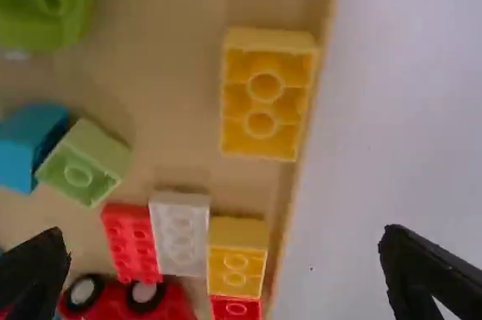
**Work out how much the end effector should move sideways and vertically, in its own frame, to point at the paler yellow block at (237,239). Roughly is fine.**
0.01 metres to the right and 0.06 metres down

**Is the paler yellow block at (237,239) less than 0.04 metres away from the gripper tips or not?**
Nope

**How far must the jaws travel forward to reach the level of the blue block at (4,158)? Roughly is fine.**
About 0.05 metres

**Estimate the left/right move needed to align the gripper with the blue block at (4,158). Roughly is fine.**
0.10 metres to the left

